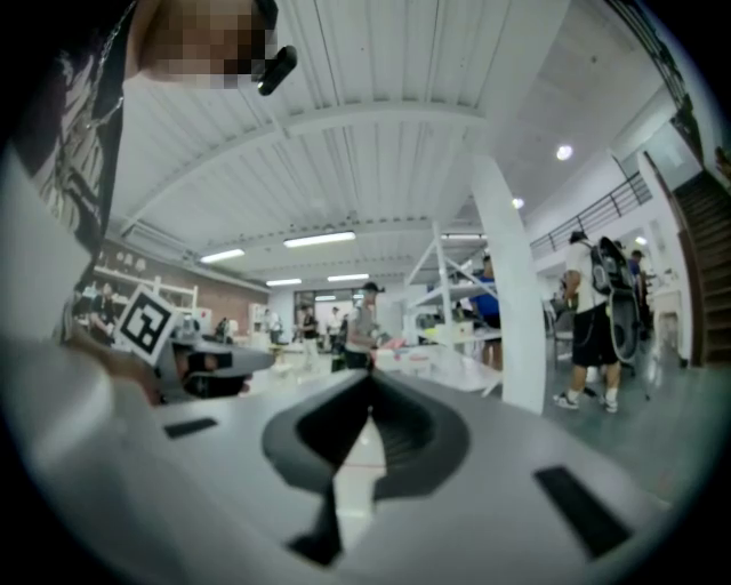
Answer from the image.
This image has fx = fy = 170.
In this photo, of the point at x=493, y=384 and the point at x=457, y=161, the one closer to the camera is the point at x=493, y=384.
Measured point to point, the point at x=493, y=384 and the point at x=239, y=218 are 3.94 m apart.
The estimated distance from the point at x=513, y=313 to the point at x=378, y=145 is 1.94 m.
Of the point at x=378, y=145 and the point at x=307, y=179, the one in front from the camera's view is the point at x=378, y=145.
